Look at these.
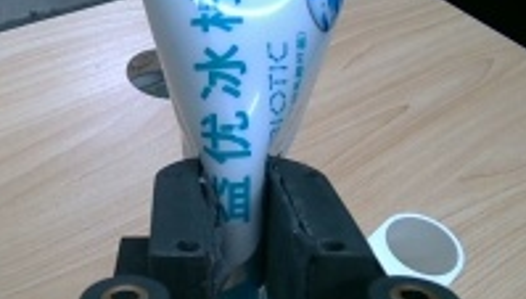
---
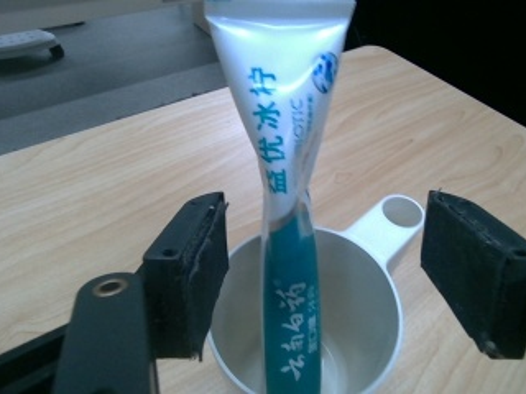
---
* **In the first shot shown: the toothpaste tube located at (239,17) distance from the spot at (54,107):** 24.2 cm
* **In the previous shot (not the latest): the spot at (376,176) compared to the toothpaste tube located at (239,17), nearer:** the toothpaste tube located at (239,17)
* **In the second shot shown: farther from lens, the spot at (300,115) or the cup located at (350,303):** the cup located at (350,303)
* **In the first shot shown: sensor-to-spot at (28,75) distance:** 32.4 cm
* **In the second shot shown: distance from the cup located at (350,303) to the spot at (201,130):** 25.0 cm
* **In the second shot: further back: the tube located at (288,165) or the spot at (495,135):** the spot at (495,135)
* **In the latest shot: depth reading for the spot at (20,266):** 25.6 cm
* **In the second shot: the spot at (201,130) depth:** 36.3 cm
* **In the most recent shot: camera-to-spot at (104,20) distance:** 191.4 cm
